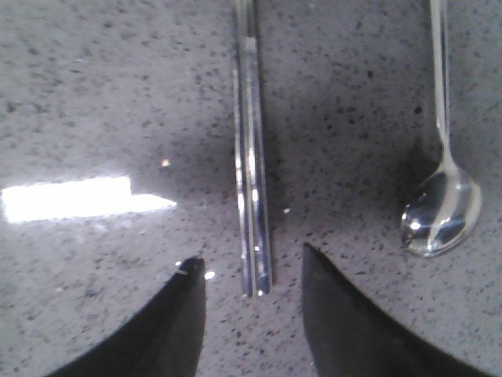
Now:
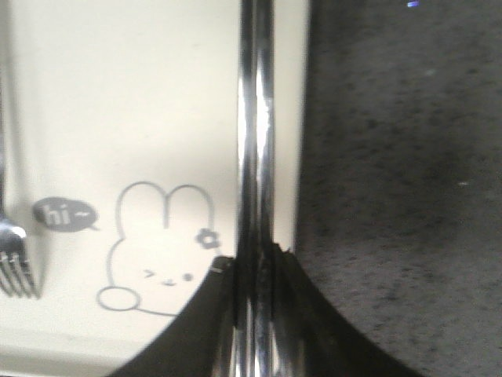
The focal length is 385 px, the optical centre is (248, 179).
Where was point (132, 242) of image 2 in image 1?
out of view
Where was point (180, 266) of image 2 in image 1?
out of view
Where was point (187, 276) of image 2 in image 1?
out of view
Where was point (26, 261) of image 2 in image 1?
out of view
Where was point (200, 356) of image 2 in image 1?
on the gripper
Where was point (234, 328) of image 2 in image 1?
on the gripper
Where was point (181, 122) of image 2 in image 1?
out of view
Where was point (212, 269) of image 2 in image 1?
on the gripper
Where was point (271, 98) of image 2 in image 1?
moved
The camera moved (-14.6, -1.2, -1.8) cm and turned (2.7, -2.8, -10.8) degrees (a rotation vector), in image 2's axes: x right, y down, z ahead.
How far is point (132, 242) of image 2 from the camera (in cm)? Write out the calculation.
Match in image 1: out of view, so can't triangulate
Depth by eye ≈ 19.5 cm
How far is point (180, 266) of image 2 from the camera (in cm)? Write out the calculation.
Match in image 1: out of view, so can't triangulate
Depth by eye ≈ 19.6 cm
